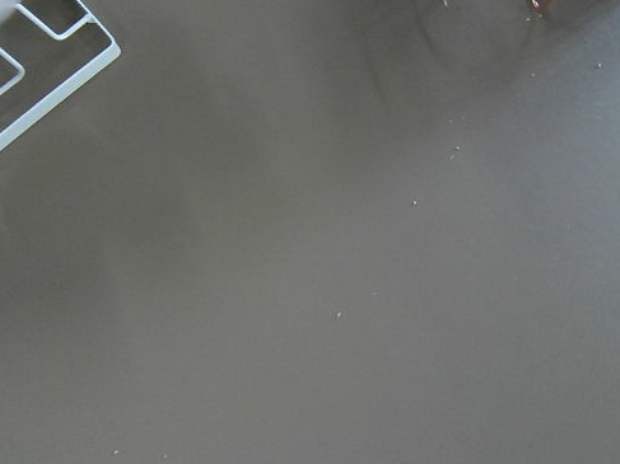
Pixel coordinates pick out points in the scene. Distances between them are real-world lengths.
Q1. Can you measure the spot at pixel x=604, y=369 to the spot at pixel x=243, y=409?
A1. 23.9 centimeters

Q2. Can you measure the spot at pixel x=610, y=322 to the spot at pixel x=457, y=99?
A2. 18.4 centimeters

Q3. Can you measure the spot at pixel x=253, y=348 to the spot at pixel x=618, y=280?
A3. 25.0 centimeters

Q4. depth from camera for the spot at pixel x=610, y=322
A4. 39.2 centimeters

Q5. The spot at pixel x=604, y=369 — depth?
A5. 38.8 centimeters

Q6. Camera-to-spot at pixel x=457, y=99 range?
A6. 41.2 centimeters

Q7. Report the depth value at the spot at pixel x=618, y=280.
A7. 39.7 centimeters

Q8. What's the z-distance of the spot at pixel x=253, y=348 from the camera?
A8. 38.3 centimeters

